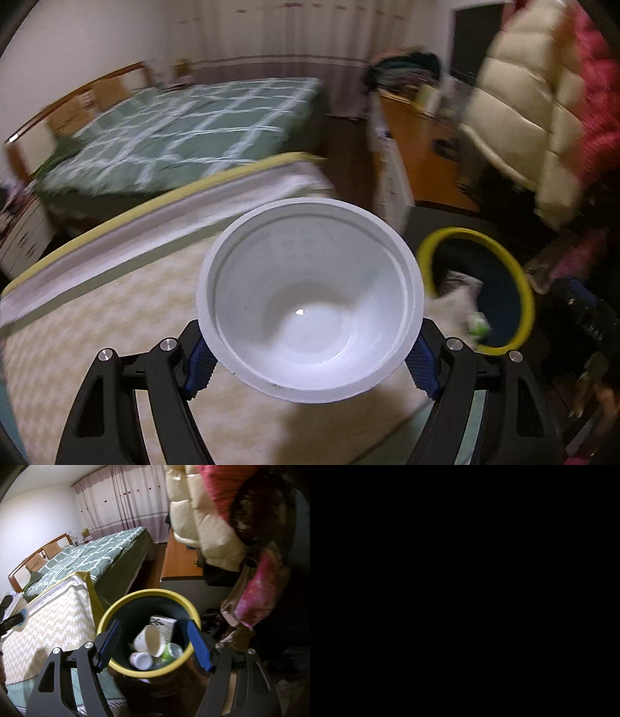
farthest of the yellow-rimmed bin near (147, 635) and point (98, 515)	Point (98, 515)
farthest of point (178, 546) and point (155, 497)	Point (155, 497)
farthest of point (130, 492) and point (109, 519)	Point (109, 519)
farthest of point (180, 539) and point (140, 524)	Point (140, 524)
